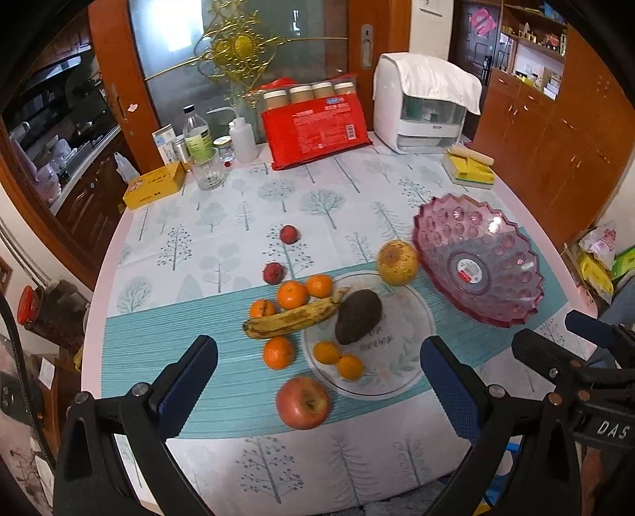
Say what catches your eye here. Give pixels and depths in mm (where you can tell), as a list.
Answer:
- teal striped runner [158,349]: 328 mm
- banana [291,318]: 323 mm
- avocado [358,316]: 308 mm
- flat plate [401,376]: 302 mm
- frosted glass door [246,52]
- dim kitchen [67,123]

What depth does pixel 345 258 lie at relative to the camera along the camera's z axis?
41.9cm

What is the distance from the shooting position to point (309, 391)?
0.823 ft

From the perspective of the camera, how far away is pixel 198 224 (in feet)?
1.588

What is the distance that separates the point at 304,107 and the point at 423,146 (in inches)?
14.44

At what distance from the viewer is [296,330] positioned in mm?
331

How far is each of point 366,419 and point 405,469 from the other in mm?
97

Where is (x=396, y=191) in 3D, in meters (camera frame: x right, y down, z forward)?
(0.185, -0.177, 0.519)

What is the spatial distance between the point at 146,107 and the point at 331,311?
758 millimetres

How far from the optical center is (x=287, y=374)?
31.2 centimetres

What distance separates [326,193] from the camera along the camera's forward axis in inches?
20.46

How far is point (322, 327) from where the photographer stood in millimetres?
350

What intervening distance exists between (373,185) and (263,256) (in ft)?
0.996

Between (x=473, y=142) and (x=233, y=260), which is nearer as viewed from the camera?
(x=233, y=260)

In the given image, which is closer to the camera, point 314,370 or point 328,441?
point 328,441

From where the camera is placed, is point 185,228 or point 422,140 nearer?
point 185,228

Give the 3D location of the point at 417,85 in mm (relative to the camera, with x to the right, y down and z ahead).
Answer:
(241, -436, 421)

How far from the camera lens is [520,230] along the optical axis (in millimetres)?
450
